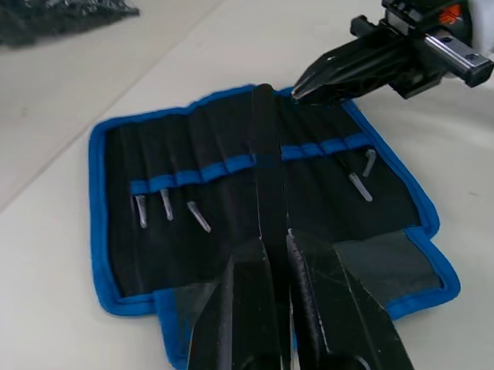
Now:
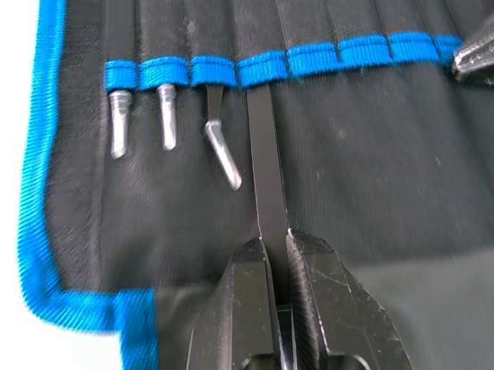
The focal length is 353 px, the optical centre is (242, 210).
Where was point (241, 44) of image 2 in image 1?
[200, 162]
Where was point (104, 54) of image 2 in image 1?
[128, 178]
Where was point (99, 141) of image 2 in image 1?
[132, 220]
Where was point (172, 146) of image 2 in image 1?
[171, 218]
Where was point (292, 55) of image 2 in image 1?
[227, 163]
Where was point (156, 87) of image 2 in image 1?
[158, 190]
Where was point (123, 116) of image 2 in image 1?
[143, 207]
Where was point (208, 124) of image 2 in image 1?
[188, 203]
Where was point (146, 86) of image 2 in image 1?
[153, 191]
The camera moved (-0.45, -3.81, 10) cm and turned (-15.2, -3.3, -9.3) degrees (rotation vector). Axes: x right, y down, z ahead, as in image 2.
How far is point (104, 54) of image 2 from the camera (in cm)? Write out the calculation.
Same point in image 1: (128, 178)
Lens distortion: small
Without the rotation = (128, 178) rotated by (15.2, 3.3, 9.3) degrees = (158, 63)
Shift in x = 158 - 104 = 54 px
Pixels from centre = 158 - 242 = -84 px
Depth = (focal length · move right - pixels from centre · move ahead) / shift = (353 · (-0.45) - (-84) · 10) / 54 = (-158.85 - (-840)) / 54 = 681.15 / 54 = 12.6 cm
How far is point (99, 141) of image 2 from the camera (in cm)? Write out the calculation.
Same point in image 1: (132, 220)
Lens distortion: small
Without the rotation = (132, 220) rotated by (15.2, 3.3, 9.3) degrees = (158, 109)
Shift in x = 158 - 99 = 59 px
Pixels from centre = 158 - 242 = -84 px
Depth = (focal length · move right - pixels from centre · move ahead) / shift = (353 · (-0.45) - (-84) · 10) / 59 = (-158.85 - (-840)) / 59 = 681.15 / 59 = 11.5 cm
